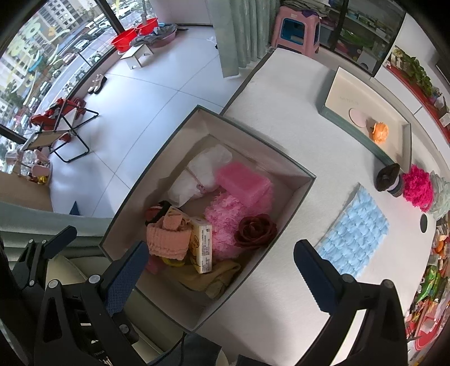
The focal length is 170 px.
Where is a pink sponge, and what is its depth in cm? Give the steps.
Position in the image: (241, 182)
Edge pixels: (223, 166), (262, 196)
Apparent span = √((262 − 223)² + (196 − 166)²) = 49 px
True span ≈ 7.2 cm
Distance from the camera = focal length × true span ÷ apparent span = 170 × 7.2 ÷ 49 = 25.0 cm
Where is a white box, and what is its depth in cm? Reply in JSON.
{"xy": [204, 129], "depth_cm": 30.0}
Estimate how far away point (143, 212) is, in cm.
29.1
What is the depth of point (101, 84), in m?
1.28
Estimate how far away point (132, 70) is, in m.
1.25
